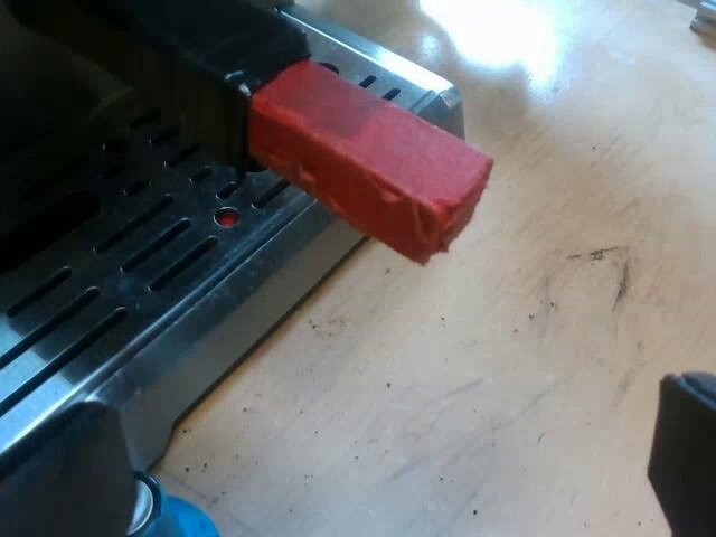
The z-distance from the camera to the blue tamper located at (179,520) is 9.2 inches.
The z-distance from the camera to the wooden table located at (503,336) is 13.3 inches.
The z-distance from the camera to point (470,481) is 11.4 inches.
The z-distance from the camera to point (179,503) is 9.5 inches.
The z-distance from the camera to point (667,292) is 14.4 inches.
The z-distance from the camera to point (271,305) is 11.5 inches.
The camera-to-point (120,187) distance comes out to 11.8 inches.
